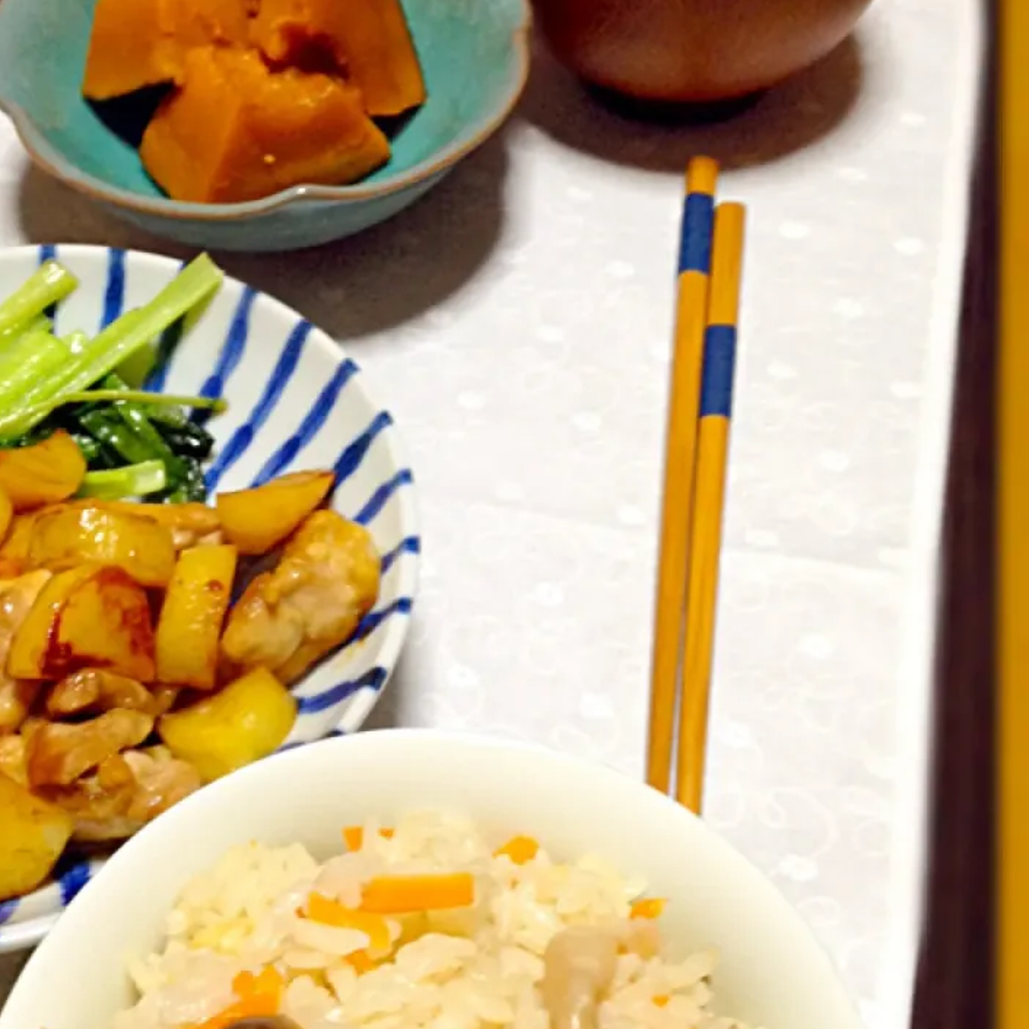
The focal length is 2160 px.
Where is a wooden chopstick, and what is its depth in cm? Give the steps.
Location: (679, 466)
Opposite edges: (661, 790), (701, 158)
Size in the image = √((701 - 661)² + (790 - 158)²) = 633 px
Actual size ≈ 14.3 cm
Distance from the camera = focal length · actual size / size in the image = 2160 · 14.3 / 633 = 48.8 cm
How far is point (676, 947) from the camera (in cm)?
37.2
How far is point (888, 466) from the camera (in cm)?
49.7
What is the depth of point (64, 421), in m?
0.493
